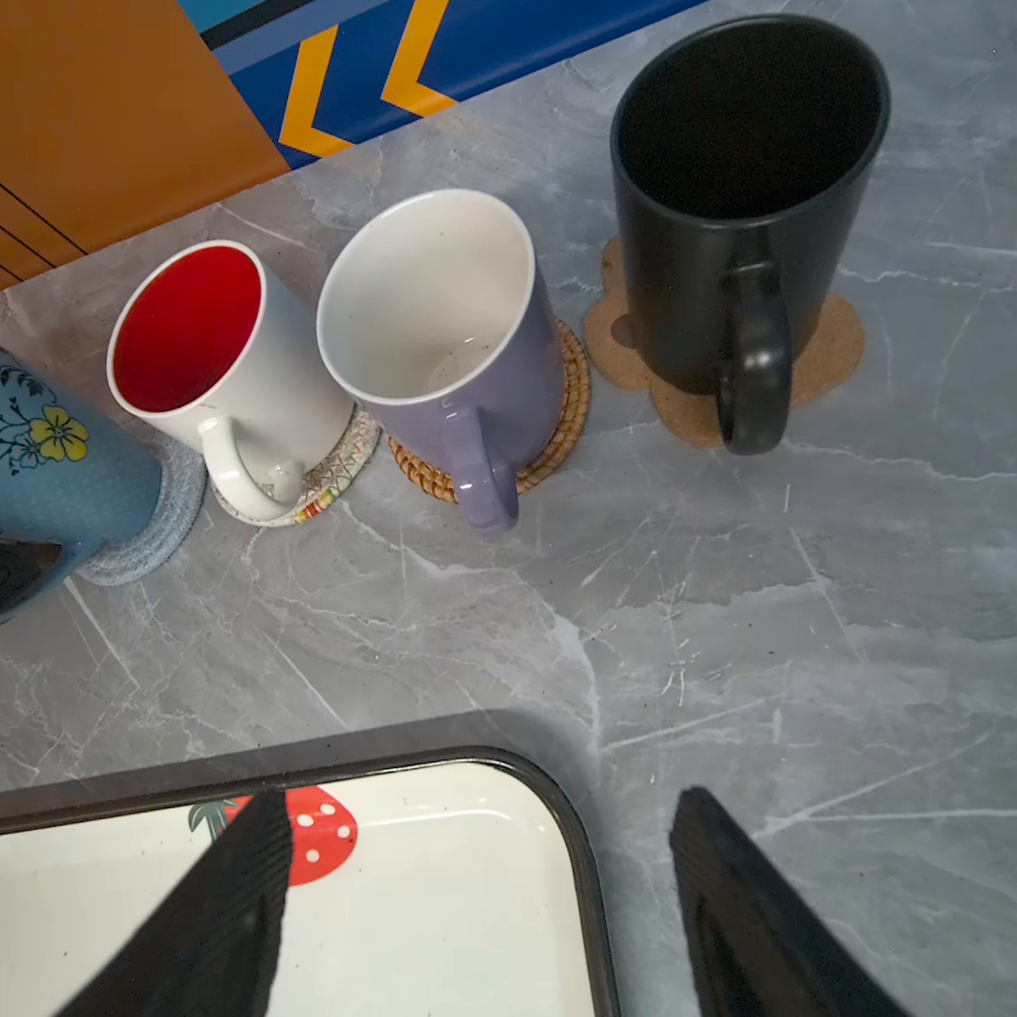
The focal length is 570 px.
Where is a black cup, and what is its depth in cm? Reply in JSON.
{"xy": [748, 129], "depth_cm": 21.4}
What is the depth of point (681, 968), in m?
0.20
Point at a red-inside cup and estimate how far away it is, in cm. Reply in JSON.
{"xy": [195, 312], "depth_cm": 27.9}
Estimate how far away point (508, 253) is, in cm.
22.5
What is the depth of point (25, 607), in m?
0.34
